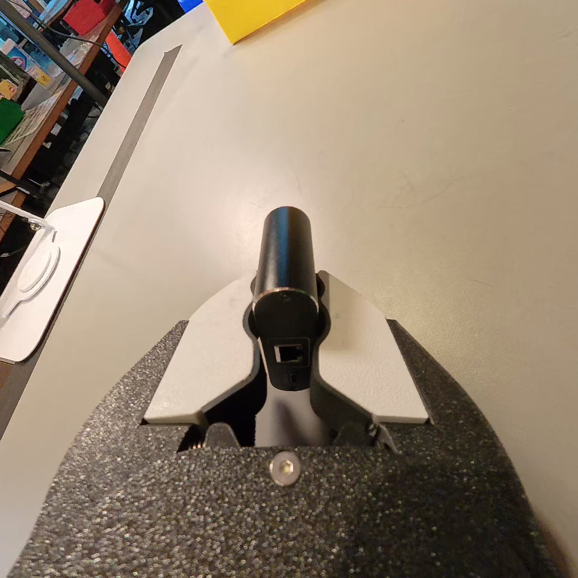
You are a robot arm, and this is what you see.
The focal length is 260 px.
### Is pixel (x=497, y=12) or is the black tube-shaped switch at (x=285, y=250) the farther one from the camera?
pixel (x=497, y=12)

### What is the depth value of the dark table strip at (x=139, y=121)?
~41.4 centimeters

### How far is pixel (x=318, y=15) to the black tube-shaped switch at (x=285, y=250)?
~37.0 centimeters

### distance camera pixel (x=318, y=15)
~30.2 centimeters

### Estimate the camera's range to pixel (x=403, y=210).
~16.5 centimeters

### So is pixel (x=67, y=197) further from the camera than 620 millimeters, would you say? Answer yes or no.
no

